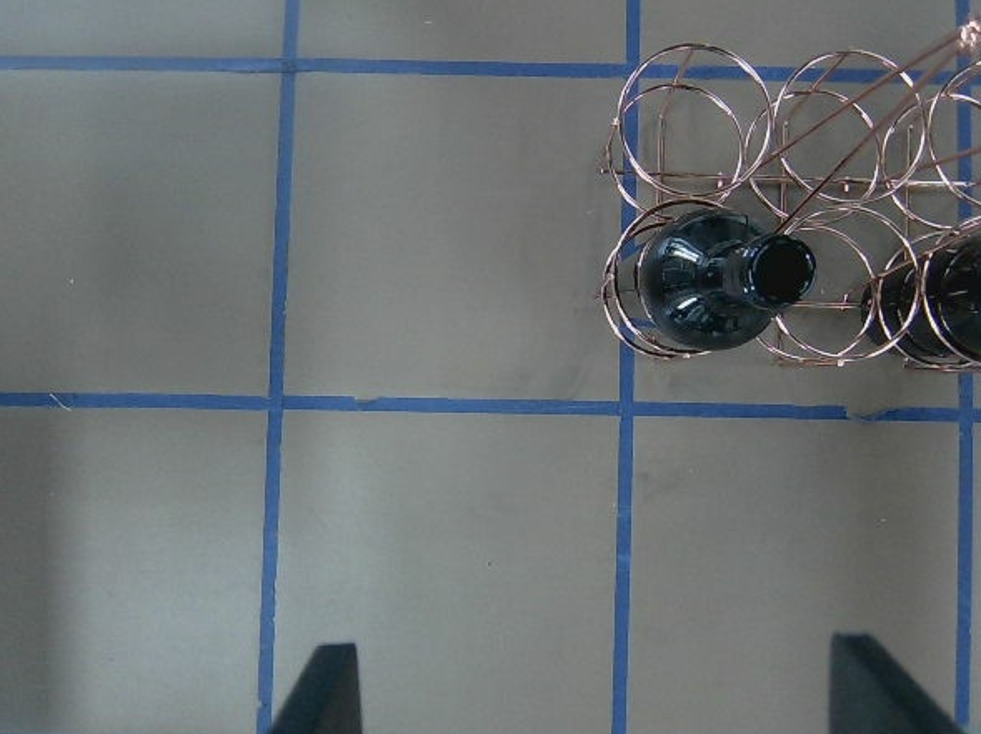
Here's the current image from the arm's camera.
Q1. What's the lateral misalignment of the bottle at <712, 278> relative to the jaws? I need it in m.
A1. 0.070 to the right

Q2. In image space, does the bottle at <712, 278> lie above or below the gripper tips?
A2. above

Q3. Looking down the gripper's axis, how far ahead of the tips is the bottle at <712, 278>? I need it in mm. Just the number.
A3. 204

